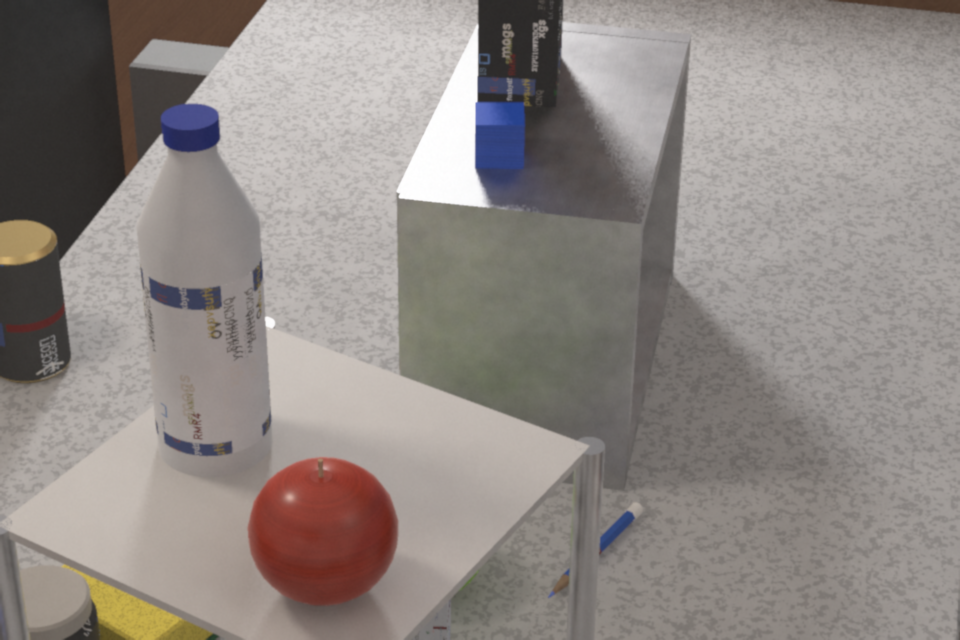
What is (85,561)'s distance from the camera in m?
1.06

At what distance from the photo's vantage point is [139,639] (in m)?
1.32

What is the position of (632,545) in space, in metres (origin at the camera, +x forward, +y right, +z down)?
(1.466, 0.113, 0.167)

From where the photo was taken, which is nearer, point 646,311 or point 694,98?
point 646,311

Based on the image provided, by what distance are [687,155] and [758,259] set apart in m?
0.20

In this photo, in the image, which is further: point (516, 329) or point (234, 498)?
point (516, 329)

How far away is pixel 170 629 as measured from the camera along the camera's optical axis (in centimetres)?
132.9

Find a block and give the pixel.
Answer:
(499, 135)

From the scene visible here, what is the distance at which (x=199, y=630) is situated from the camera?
4.445ft

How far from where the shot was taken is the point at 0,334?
160.4cm

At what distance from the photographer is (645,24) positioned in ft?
7.33

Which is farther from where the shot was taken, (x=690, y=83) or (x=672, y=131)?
(x=690, y=83)

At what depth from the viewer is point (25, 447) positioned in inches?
61.38

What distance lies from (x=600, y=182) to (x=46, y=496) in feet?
1.68

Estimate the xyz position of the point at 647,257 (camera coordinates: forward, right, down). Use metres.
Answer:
(1.760, 0.149, -0.056)

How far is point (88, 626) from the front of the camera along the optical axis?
126.9cm

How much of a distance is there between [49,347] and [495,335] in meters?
0.40

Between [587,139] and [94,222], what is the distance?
57.0 cm
